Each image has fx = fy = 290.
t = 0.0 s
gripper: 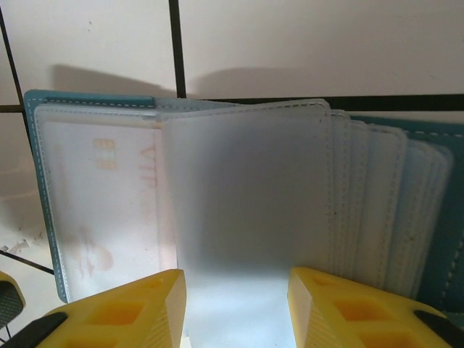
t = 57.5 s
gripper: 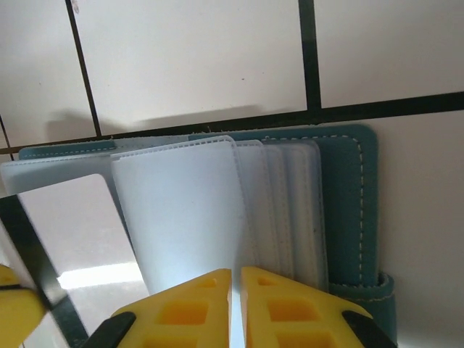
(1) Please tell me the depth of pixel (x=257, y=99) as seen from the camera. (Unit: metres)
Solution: about 0.086 meters
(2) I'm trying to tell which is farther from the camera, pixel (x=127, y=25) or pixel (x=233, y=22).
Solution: pixel (x=127, y=25)
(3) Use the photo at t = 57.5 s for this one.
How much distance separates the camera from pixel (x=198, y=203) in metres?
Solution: about 0.088 meters
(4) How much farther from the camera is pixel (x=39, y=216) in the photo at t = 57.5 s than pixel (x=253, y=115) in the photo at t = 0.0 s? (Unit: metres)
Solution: 0.032 meters
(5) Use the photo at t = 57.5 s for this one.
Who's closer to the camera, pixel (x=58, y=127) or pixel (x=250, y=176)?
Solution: pixel (x=250, y=176)
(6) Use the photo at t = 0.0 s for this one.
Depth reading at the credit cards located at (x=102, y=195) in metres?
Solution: about 0.111 meters
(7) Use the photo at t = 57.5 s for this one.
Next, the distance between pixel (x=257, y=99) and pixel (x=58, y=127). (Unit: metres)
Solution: about 0.116 meters
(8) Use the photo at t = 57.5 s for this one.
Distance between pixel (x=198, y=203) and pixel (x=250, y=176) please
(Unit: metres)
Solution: about 0.020 meters
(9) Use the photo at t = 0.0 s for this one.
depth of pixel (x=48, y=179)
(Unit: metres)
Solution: about 0.117 meters
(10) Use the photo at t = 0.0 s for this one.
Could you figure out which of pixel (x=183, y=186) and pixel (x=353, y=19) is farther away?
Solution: pixel (x=183, y=186)
